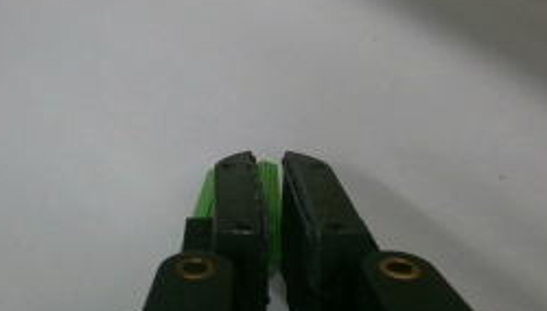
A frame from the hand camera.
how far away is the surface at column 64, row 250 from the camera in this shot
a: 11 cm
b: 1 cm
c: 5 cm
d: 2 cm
a
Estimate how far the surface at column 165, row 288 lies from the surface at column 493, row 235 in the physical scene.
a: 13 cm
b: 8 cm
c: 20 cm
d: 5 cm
b
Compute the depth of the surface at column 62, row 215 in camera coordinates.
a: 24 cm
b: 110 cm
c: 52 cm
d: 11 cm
d
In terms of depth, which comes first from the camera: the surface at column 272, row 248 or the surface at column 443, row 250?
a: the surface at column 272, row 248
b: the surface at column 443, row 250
a
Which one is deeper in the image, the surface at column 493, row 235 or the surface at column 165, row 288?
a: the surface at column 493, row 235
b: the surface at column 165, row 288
a
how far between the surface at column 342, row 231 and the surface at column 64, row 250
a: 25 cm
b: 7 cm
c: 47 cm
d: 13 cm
b
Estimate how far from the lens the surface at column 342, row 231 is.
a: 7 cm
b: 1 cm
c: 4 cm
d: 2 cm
a
